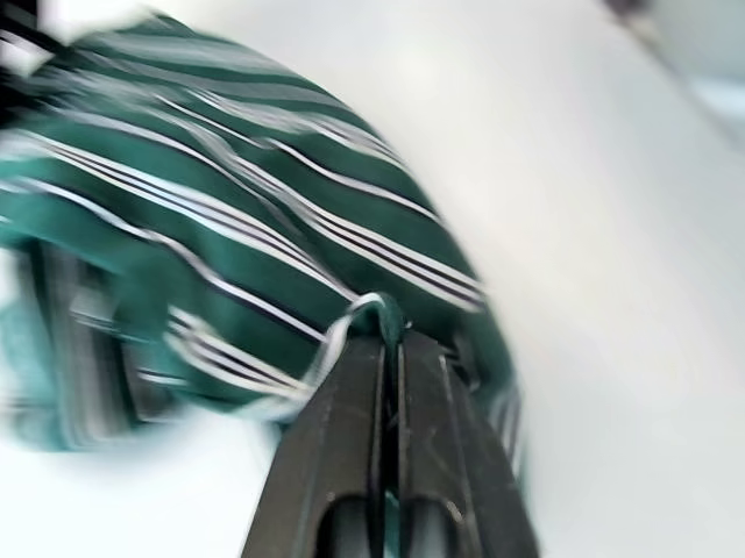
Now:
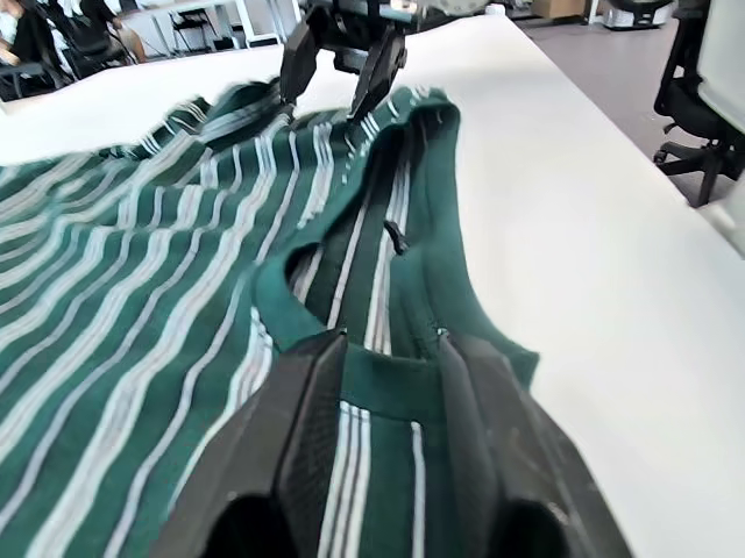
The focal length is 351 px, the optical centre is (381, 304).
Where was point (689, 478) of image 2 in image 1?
[628, 274]
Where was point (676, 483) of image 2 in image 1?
[617, 279]
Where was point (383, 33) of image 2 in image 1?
out of view
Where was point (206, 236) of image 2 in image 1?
moved
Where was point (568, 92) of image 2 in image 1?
out of view
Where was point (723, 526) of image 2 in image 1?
[655, 300]
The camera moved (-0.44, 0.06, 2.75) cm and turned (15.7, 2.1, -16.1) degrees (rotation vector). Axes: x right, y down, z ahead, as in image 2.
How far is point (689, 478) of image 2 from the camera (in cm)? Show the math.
Same point in image 1: (628, 274)
Lens distortion: small
Without the rotation = (628, 274) rotated by (-15.7, -2.1, 16.1) degrees = (604, 439)
Disparity in x = 604 - 689 = -85 px
Pixels from centre = 604 - 381 = 223 px
Depth = (focal length * move right - pixels from centre * move ahead) / disparity = (351 * (-0.44) - 223 * 2.75) / (-85) = (-154.44 - 613.25) / (-85) = -767.69 / (-85) = 9.0 cm
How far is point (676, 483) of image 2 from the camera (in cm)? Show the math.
Same point in image 1: (617, 279)
Lens distortion: small
Without the rotation = (617, 279) rotated by (-15.7, -2.1, 16.1) degrees = (593, 441)
Disparity in x = 593 - 676 = -83 px
Pixels from centre = 593 - 381 = 212 px
Depth = (focal length * move right - pixels from centre * move ahead) / disparity = (351 * (-0.44) - 212 * 2.75) / (-83) = (-154.44 - 583) / (-83) = -737.44 / (-83) = 8.9 cm
